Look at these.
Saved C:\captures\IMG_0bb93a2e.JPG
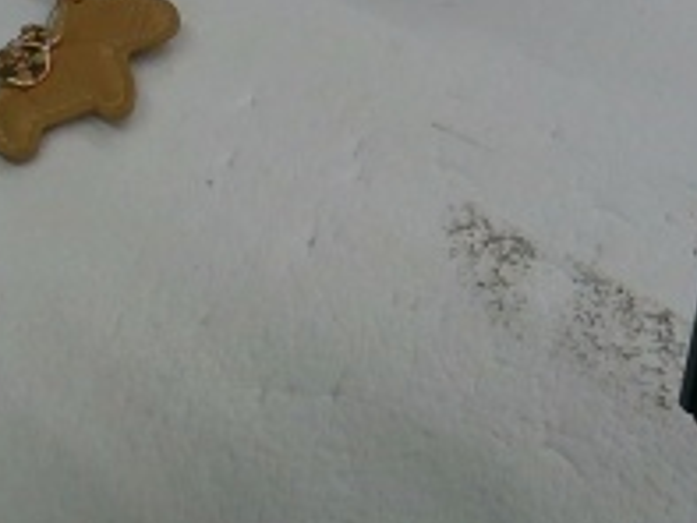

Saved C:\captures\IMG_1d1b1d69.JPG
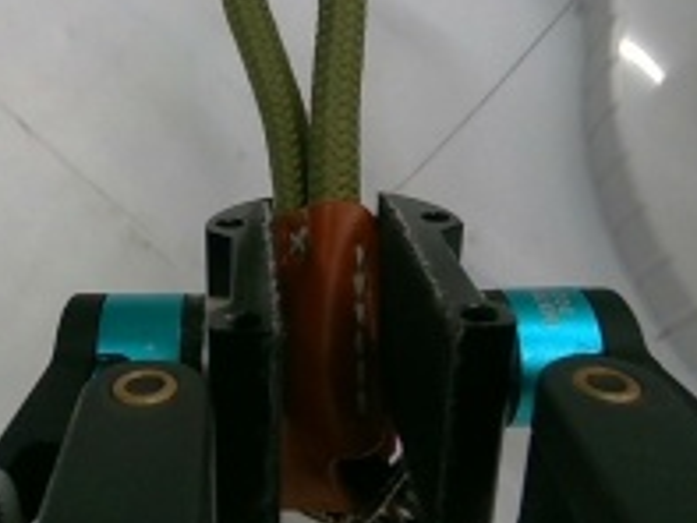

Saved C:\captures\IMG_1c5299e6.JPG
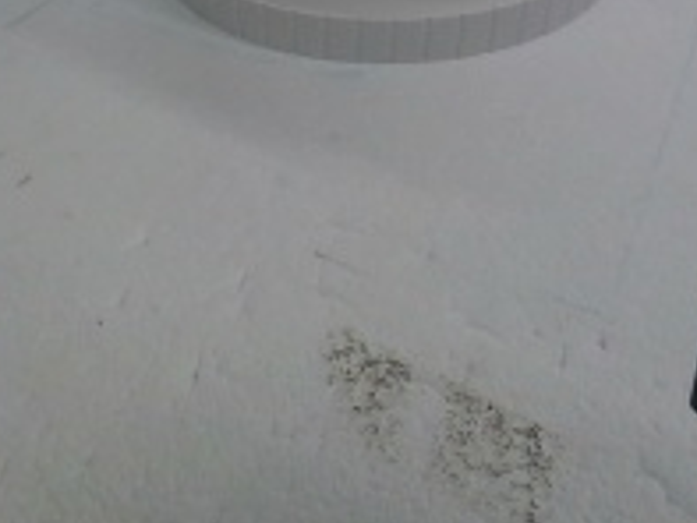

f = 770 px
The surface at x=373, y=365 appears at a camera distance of 6.6 inches.
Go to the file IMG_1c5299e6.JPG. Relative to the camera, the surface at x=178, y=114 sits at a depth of 8.6 inches.
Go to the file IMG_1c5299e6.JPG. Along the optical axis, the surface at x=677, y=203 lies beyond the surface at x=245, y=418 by 1.7 inches.
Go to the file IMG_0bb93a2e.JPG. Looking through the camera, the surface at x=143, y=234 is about 6.3 inches away.
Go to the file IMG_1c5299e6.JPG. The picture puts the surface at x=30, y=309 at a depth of 6.8 inches.
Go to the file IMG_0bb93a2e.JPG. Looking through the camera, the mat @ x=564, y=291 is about 6.3 inches away.
